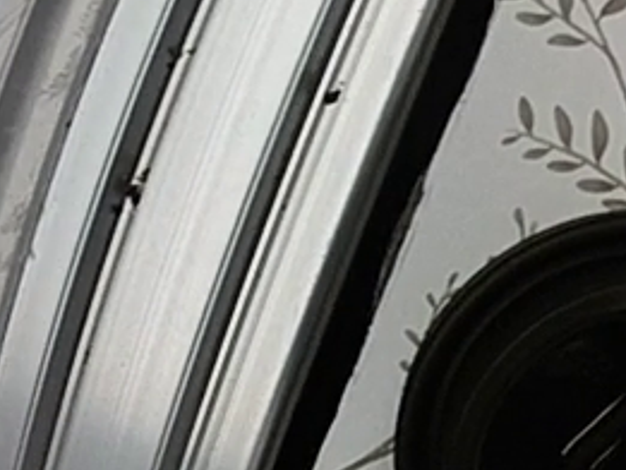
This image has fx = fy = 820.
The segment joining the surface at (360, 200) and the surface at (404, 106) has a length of 1.9 centimeters.
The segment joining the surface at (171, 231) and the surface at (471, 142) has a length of 6.0 centimeters.
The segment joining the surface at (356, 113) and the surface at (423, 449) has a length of 6.3 centimeters.
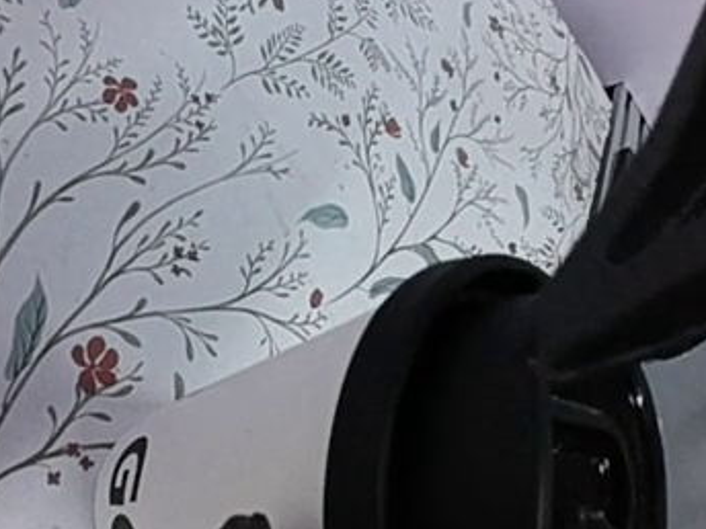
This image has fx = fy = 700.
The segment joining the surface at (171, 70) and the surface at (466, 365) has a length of 17.7 centimeters.
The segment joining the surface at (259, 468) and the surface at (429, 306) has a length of 3.9 centimeters.
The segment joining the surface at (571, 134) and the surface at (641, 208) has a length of 42.8 centimeters.
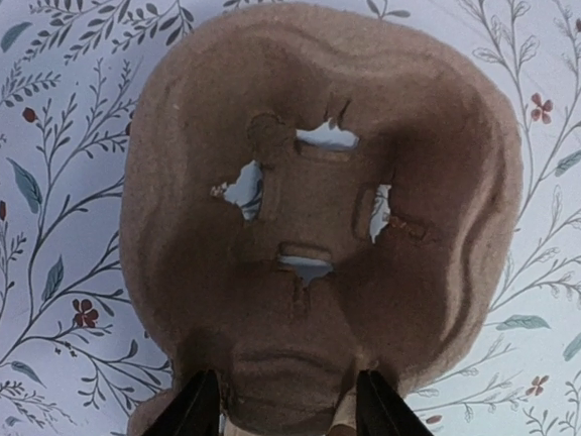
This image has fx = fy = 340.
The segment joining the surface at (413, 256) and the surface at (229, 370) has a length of 6.4 centimeters.
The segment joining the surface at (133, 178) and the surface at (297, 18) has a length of 5.7 centimeters.
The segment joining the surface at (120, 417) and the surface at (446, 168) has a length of 18.8 centimeters.
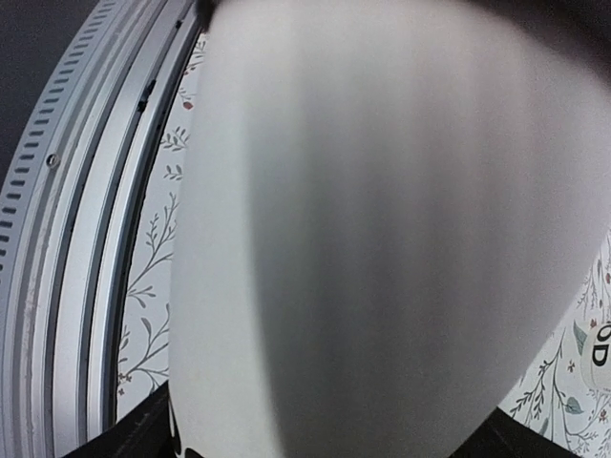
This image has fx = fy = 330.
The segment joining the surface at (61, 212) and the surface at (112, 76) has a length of 12.0 centimeters.
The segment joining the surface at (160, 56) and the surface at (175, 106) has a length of 6.1 centimeters.
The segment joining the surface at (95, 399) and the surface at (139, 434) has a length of 13.9 centimeters.
